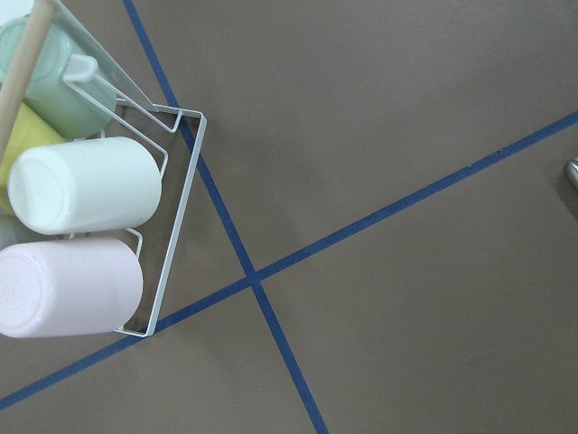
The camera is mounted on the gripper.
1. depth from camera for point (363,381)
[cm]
37.7 centimeters
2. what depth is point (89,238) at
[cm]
31.0 centimeters
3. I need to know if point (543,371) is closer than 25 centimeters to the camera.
no
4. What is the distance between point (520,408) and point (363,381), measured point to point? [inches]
5.3 inches
